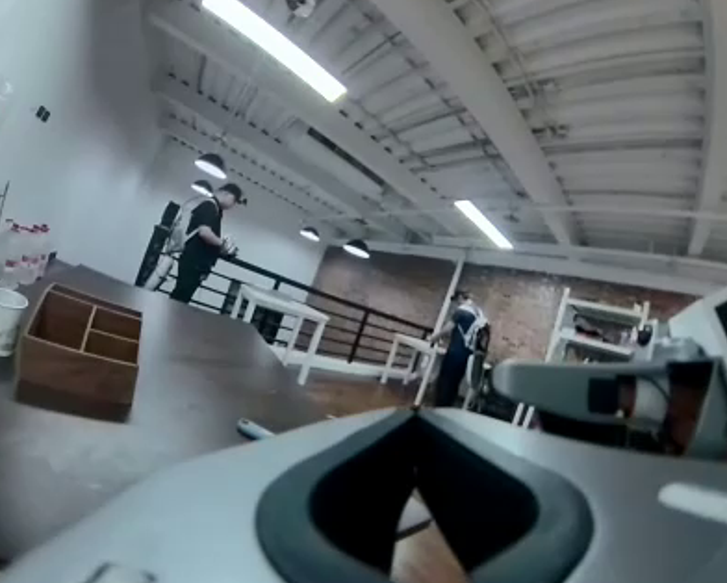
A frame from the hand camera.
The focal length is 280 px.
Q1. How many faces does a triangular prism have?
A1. Five faces

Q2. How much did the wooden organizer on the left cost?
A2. The photo doesn't show what the organizer cost.

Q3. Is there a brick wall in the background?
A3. Yes, there is a brick wall at the back of the room.

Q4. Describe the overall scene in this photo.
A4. A tilted, wide-angle view shows an indoor room with a white beamed ceiling, long bright lights and a brick wall at the back. Two people wearing backpack-like gear stand near white tables and a dark railing. In the foreground, parts of a gripper are visible beside a dark surface.

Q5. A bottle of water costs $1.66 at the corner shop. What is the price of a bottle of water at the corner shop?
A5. $1.66

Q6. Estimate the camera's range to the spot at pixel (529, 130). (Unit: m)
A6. 1.91 m

